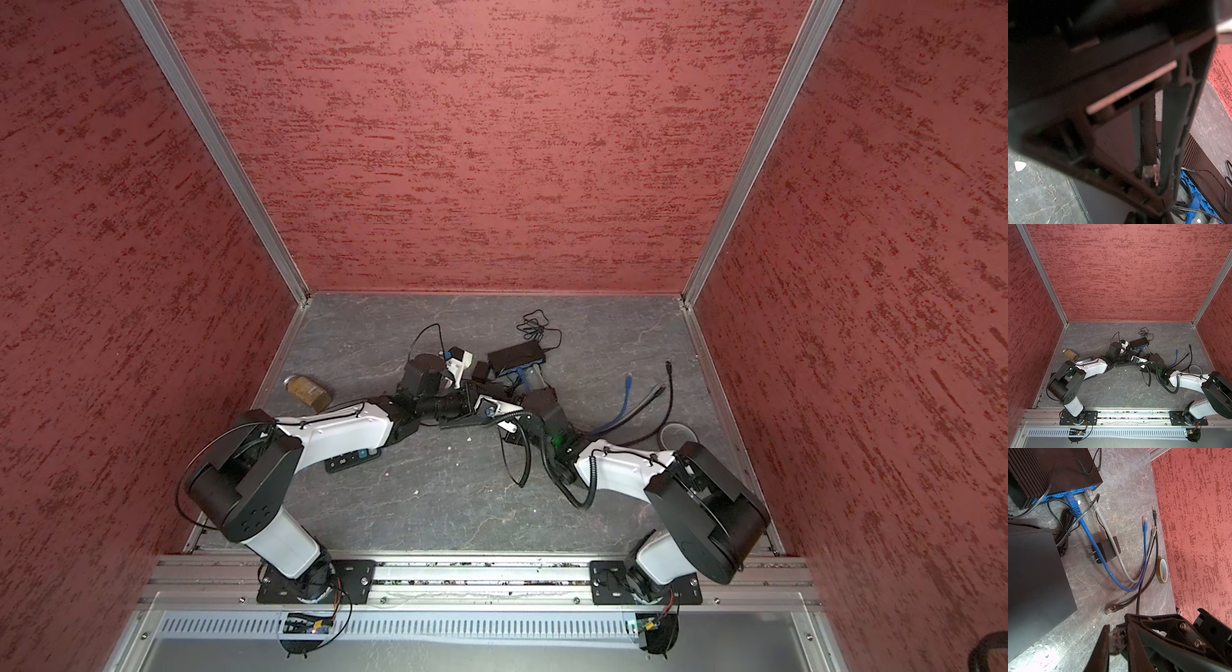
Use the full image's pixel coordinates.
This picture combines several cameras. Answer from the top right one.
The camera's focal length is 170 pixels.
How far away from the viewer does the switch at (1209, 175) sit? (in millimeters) around 251 millimeters
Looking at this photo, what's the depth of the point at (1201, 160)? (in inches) around 10 inches
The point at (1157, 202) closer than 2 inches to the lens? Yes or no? no
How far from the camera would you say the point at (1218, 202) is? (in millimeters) around 230 millimeters
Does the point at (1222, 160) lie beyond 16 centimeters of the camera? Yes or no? yes
